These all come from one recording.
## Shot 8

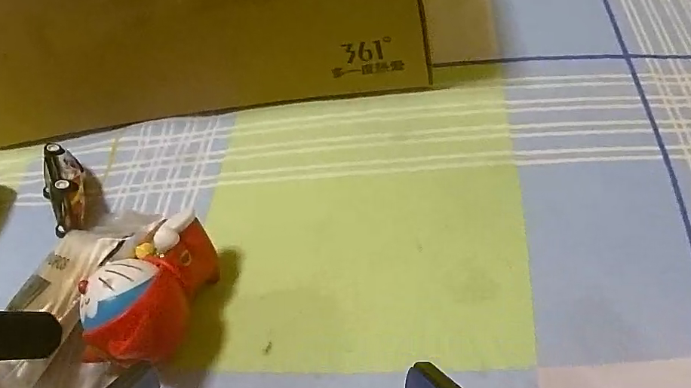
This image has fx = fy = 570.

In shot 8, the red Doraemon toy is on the left.
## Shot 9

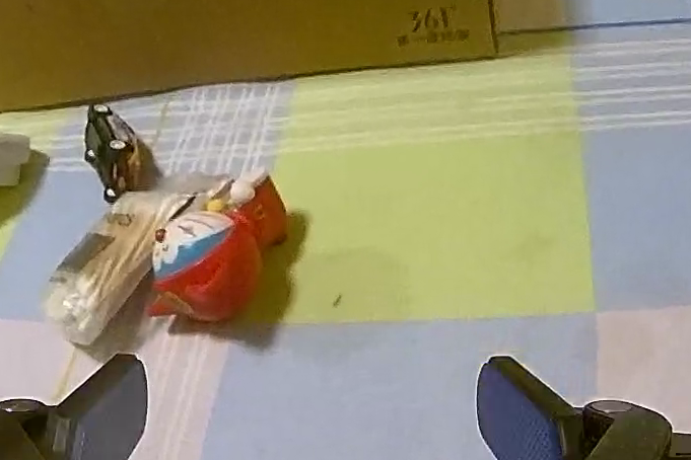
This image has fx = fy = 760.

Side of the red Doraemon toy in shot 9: left.
